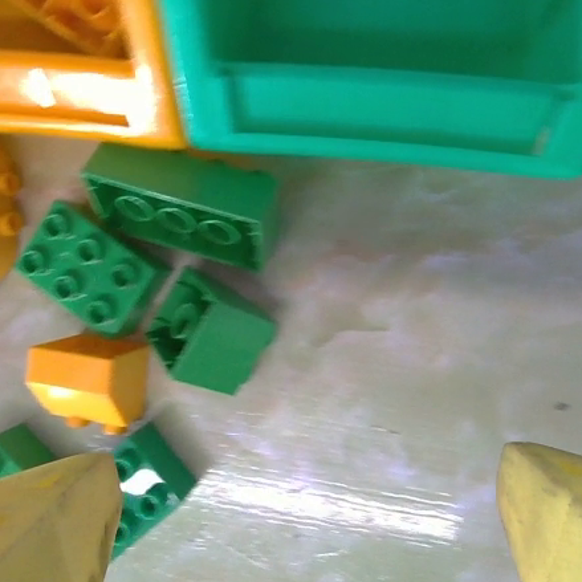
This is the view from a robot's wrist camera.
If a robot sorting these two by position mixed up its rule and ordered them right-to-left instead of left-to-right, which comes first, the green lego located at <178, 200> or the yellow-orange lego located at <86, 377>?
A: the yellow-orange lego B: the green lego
B
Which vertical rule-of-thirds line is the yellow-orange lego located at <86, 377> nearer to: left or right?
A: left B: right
A
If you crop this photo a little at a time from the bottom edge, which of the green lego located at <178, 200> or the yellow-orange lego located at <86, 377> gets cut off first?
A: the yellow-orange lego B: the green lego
A
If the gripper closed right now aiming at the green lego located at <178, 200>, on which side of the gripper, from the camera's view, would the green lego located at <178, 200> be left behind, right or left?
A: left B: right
A
